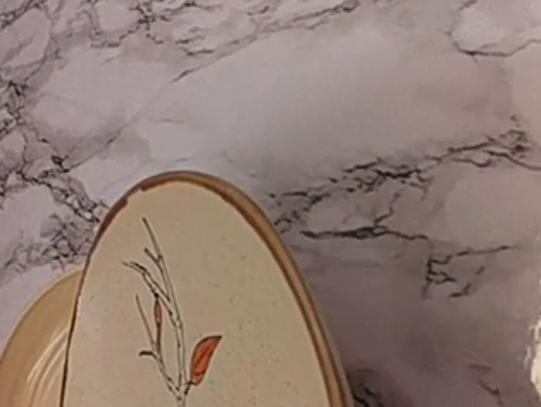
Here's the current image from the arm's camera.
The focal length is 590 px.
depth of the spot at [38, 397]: 26 centimetres
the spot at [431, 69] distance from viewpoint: 20 centimetres
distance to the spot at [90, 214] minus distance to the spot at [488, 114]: 11 centimetres
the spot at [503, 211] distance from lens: 17 centimetres
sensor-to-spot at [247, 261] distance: 13 centimetres
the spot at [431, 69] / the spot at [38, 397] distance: 23 centimetres
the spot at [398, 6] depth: 22 centimetres
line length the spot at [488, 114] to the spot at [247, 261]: 10 centimetres
